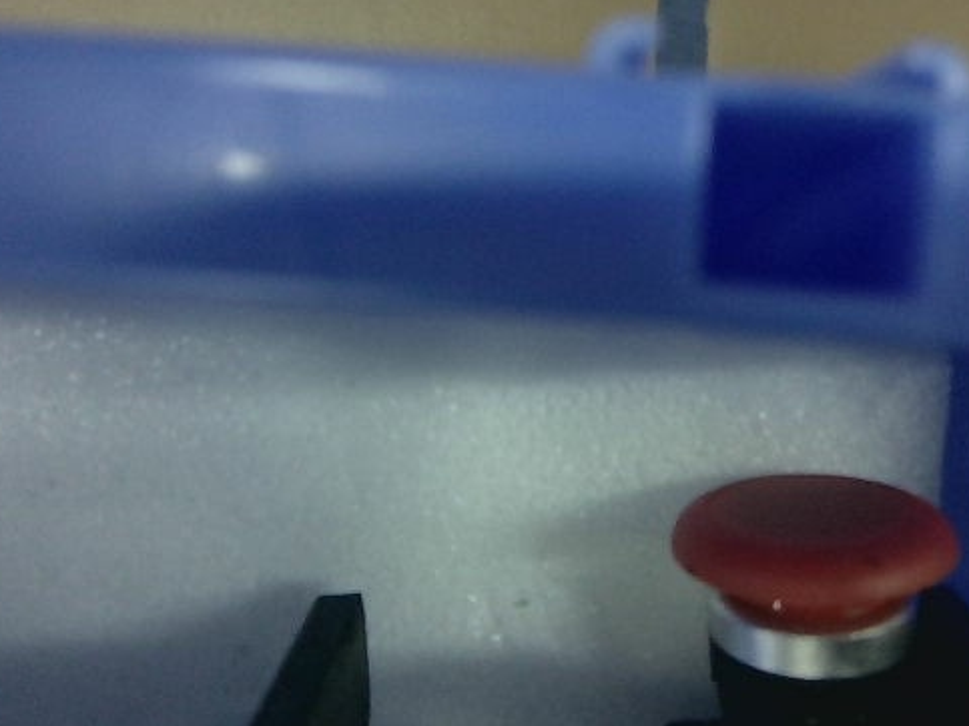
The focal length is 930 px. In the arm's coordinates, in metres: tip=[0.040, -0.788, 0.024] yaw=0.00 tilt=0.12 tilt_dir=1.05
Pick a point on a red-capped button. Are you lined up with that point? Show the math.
Red-capped button: pixel (809, 552)
Where the gripper would land: (625, 617)
Offset right in the picture ≈ 0.019 m
Offset up in the picture ≈ 0.022 m
Picture right, in the arm's axes = (cos(yaw), sin(yaw)) = (cos(0.00), sin(0.00)) = (1.000, 0.000)
Picture up, in the arm's axes = (-sin(yaw), cos(yaw)) = (0.000, 1.000)
Move = offset right × picture right + offset up × picture up = 0.019 × (1.000, 0.000) + 0.022 × (0.000, 1.000) = (0.019, 0.022) m
Target = tip + move = (0.040, -0.788) + (0.019, 0.022) = (0.059, -0.766) m
Distance to move = √(0.019² + 0.022²) = 0.029 m
Lined up (within 0.02 m)? 0.029 ≥ 0.02, so no
